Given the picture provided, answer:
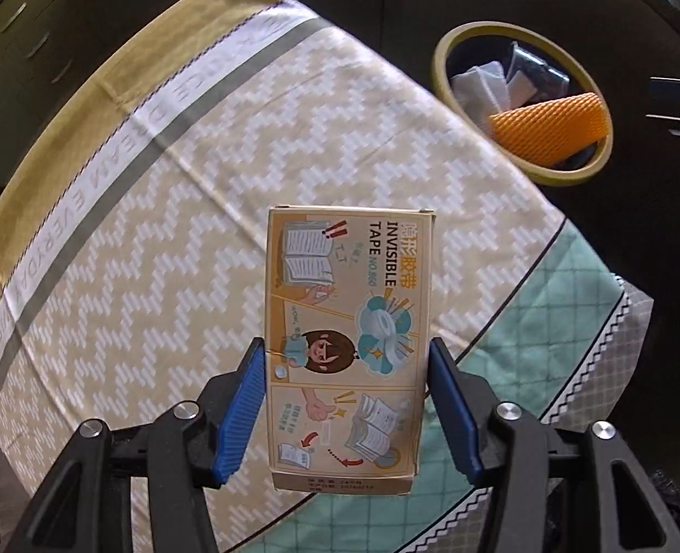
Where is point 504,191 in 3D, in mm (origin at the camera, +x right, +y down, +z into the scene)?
(121, -62, 224)

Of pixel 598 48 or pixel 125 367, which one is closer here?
pixel 125 367

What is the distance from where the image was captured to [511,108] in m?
0.313

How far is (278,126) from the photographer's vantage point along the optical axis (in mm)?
239

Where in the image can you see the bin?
(558,175)

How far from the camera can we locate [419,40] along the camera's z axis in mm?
693

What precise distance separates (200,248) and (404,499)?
8.99 inches

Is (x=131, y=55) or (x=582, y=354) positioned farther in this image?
(x=131, y=55)

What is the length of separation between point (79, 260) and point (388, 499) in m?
0.311

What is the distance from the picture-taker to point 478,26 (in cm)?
30.0

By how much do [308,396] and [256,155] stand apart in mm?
187

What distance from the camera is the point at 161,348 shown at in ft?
0.716

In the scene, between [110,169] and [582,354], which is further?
[110,169]

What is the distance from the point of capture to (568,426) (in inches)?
7.69

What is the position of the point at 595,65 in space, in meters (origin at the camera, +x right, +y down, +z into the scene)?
(0.492, -0.400, 0.412)

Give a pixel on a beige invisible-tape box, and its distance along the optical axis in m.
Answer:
(346,341), 0.111 m

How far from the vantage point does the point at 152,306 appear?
223 millimetres

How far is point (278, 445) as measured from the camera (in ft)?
0.367

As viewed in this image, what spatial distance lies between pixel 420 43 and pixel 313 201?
0.750m

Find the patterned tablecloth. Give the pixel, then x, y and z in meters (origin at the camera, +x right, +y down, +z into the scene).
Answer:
(173, 233), at (-0.125, -0.031, 0.230)
